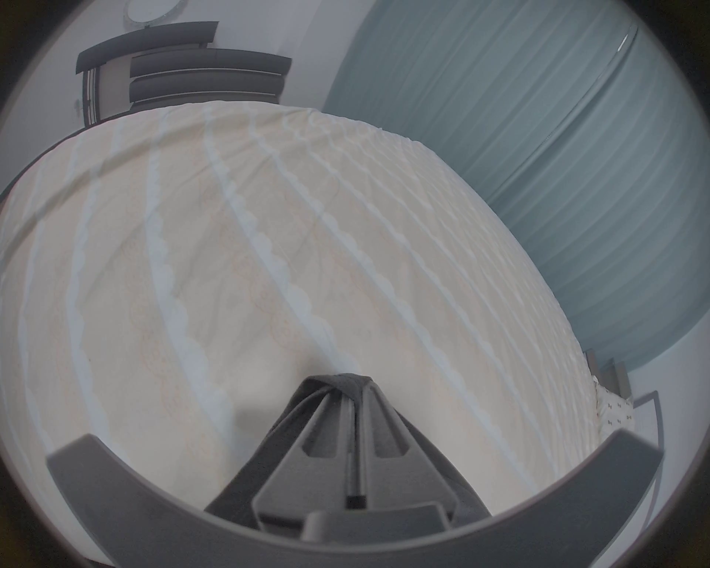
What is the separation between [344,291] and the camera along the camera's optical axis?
6.03 inches

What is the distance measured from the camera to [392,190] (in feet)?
0.98

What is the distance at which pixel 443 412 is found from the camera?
5.19 inches

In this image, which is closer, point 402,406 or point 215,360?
point 215,360

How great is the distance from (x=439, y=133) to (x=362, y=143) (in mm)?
1028

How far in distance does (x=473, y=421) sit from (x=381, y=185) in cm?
33.5

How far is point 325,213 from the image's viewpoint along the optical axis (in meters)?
0.19

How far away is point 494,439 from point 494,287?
0.790ft

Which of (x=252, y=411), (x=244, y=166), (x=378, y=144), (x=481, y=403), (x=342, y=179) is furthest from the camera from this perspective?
(x=378, y=144)

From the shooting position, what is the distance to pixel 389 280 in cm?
18.2

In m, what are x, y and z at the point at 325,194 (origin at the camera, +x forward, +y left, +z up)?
(0.213, 0.033, 0.105)

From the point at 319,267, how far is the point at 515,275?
503mm

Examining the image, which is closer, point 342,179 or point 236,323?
point 236,323

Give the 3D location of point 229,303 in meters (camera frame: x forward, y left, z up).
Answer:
(0.109, 0.080, -0.012)

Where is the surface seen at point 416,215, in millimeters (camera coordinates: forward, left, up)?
(285, -97, 107)

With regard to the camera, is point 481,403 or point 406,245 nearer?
point 481,403

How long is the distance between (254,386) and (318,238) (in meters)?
0.13

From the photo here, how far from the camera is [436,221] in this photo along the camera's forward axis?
311 millimetres

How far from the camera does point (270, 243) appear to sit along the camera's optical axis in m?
0.15

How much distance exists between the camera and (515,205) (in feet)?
2.82

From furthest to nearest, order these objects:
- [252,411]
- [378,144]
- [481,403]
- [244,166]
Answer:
[378,144] > [244,166] > [481,403] > [252,411]

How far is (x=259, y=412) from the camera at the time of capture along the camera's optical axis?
3.40 inches

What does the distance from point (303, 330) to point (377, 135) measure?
0.60 meters
